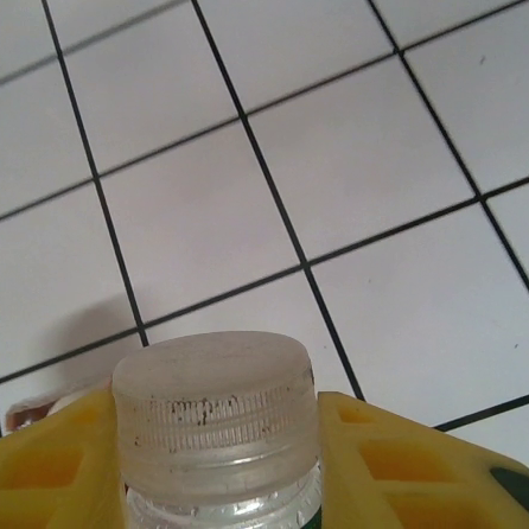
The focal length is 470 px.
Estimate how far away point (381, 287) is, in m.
0.250
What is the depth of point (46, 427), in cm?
7.7
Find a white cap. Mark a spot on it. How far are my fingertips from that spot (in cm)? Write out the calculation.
Where the fingertips would meet: at (220, 422), depth ~ 9.3 cm
White cap: at (218, 413), depth ~ 7.6 cm
Forward = object depth - fingertip depth = 7.6 - 9.3 = -1.7 cm
Right of the fingertips ~ -0.1 cm
Down from the fingertips ~ -0.8 cm
Distance = sqrt(forward**2 + right**2 + down**2) = sqrt((-1.7)**2 + (-0.1)**2 + (-0.8)**2) = 1.9 cm
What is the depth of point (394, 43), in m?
0.280
